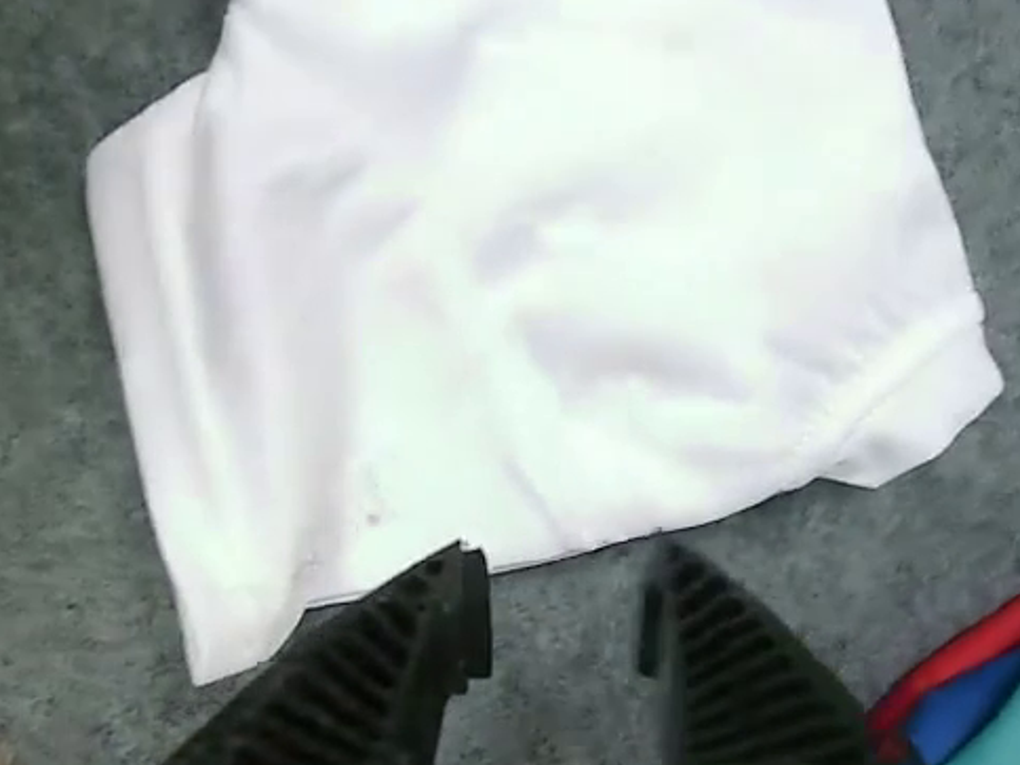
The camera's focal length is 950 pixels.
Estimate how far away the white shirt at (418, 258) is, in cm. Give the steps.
Actual span ≈ 21.4 cm
Opposite edges: (116, 348), (915, 112)
Apparent span = √((915 - 116)² + (348 - 112)²) = 833 px
Depth = focal length × actual span / apparent span = 950 × 21.4 / 833 = 24.4 cm
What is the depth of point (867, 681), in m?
0.279
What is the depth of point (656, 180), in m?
0.241
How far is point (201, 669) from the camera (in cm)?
21.4
